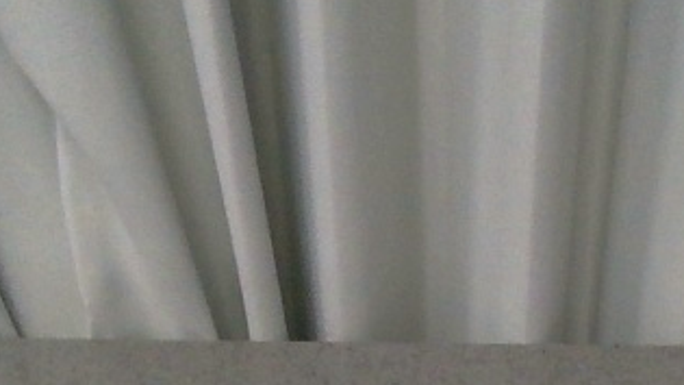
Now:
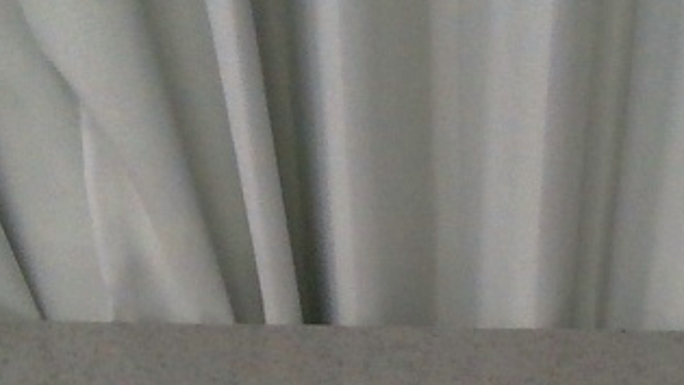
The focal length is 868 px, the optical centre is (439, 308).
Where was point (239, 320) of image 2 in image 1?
[222, 337]
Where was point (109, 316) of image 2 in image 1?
[88, 333]
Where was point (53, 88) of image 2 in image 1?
[26, 98]
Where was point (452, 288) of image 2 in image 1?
[442, 300]
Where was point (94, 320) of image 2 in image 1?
[72, 337]
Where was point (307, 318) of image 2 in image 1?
[292, 334]
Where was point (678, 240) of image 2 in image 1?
[673, 252]
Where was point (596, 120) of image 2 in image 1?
[588, 129]
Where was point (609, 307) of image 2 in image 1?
[602, 319]
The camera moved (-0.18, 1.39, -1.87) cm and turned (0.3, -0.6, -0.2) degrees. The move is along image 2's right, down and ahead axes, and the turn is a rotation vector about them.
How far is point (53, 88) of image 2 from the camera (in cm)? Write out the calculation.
Same point in image 1: (26, 98)
Lens distortion: small
Corrected for the turn = (26, 98) rotated by (-0.3, 0.6, 0.2) degrees = (38, 102)
Disparity in x = 38 - 53 = -15 px
Pixels from centre = 38 - 439 = -401 px
Depth = (focal length * move right - pixels from centre * move ahead) / disparity = (868 * (-0.18) - (-401) * (-1.87)) / (-15) = (-156.24 - 749.87) / (-15) = -906.11 / (-15) = 60.4 cm
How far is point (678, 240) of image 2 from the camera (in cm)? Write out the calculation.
Same point in image 1: (673, 252)
Lens distortion: small
Corrected for the turn = (673, 252) rotated by (-0.3, 0.6, 0.2) degrees = (683, 257)
Disparity in y = 257 - 240 = 17 px
Pixels from centre = 257 - 308 = -51 px
Depth = (focal length * move down - pixels from centre * move ahead) / disparity = (868 * 1.39 - (-51) * (-1.87)) / 17 = (1206.52 - 95.37) / 17 = 1111.15 / 17 = 65.4 cm
